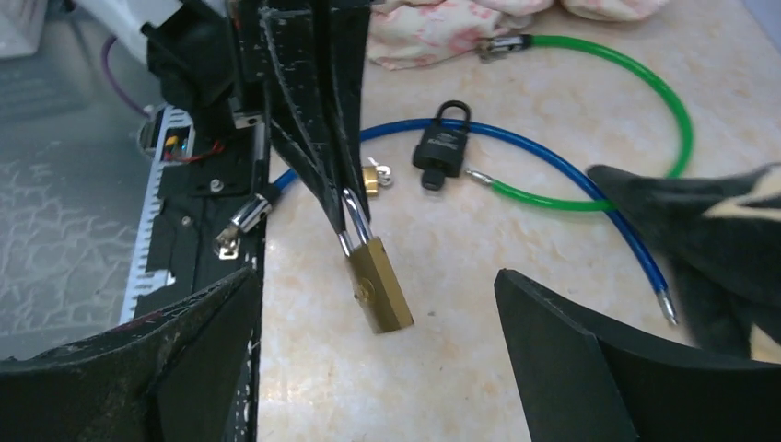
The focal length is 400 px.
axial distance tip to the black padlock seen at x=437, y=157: 10 in.
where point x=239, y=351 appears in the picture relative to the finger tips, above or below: Below.
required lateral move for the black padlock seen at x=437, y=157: Right.
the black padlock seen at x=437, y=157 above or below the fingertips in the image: Above.
